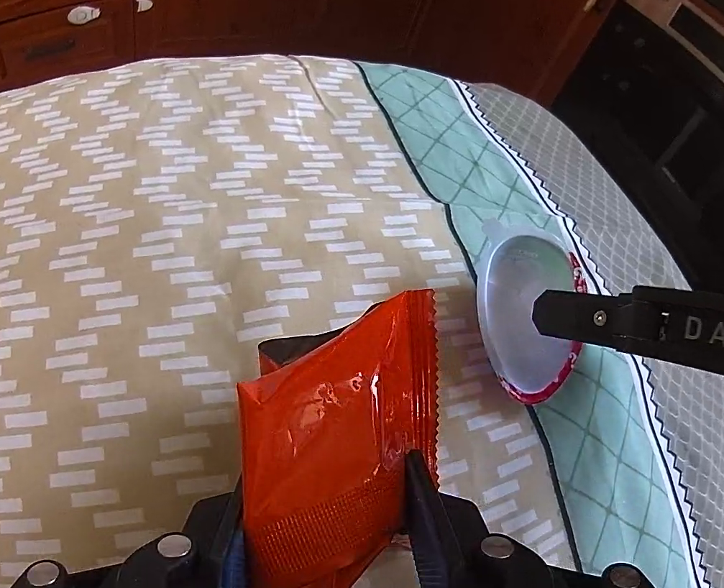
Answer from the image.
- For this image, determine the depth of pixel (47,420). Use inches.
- ~4.4 inches
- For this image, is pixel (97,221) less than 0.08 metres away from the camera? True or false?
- false
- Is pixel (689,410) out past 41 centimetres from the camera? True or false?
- false
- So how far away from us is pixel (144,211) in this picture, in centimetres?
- ~16.9 centimetres
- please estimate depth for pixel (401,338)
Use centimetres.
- ~12.0 centimetres
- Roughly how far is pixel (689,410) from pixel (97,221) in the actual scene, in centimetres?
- ~32.2 centimetres
